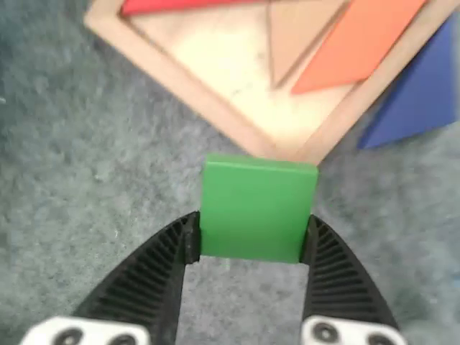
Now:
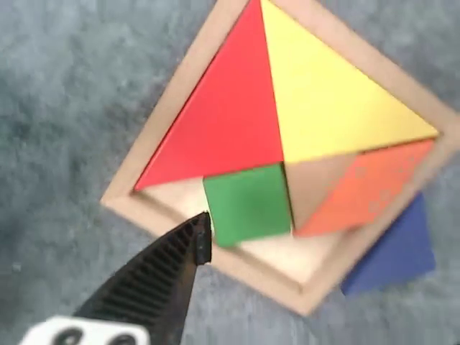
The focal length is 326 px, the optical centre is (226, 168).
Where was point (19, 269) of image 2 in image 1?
[3, 102]
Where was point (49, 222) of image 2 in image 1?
[42, 43]
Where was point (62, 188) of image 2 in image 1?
[59, 0]
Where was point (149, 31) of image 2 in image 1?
out of view
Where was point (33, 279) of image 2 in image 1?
[18, 117]
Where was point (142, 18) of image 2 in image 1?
out of view
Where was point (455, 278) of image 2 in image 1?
out of view
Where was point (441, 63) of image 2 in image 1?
out of view
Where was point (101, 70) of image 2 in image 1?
out of view
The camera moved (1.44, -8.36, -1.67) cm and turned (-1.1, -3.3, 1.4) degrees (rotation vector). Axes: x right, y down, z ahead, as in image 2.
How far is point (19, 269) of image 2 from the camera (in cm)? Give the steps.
Match in image 1: (3, 102)
Lens distortion: small
Corrected for the turn = (3, 102) rotated by (1.1, 3.3, -1.4) degrees = (27, 103)
Disparity in y = 103 - 269 = -166 px
Pixels from centre = 103 - 168 = -65 px
Depth = (focal length * move down - pixels from centre * move ahead) / disparity = (326 * (-8.36) - (-65) * (-1.67)) / (-166) = (-2725.36 - 108.55) / (-166) = -2833.91 / (-166) = 17.1 cm
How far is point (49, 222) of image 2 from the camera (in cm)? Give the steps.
Match in image 1: (42, 43)
Lens distortion: small
Corrected for the turn = (42, 43) rotated by (1.1, 3.3, -1.4) degrees = (62, 44)
Disparity in y = 44 - 222 = -178 px
Pixels from centre = 44 - 168 = -124 px
Depth = (focal length * move down - pixels from centre * move ahead) / disparity = (326 * (-8.36) - (-124) * (-1.67)) / (-178) = (-2725.36 - 207.08) / (-178) = -2932.44 / (-178) = 16.5 cm
